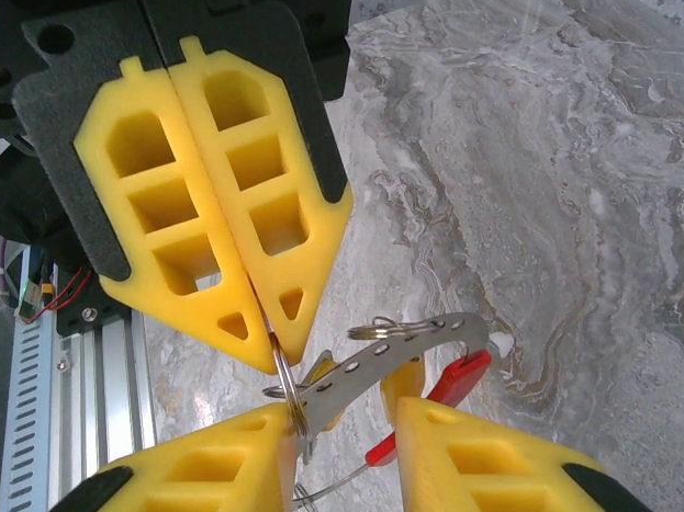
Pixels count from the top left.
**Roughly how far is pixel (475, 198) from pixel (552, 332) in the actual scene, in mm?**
152 mm

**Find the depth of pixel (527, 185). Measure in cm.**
43.4 cm

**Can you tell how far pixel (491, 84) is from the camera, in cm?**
52.7 cm

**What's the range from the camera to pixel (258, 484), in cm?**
6.1 cm

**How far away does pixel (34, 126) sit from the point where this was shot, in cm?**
7.4 cm

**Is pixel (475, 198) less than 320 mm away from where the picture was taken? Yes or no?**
no

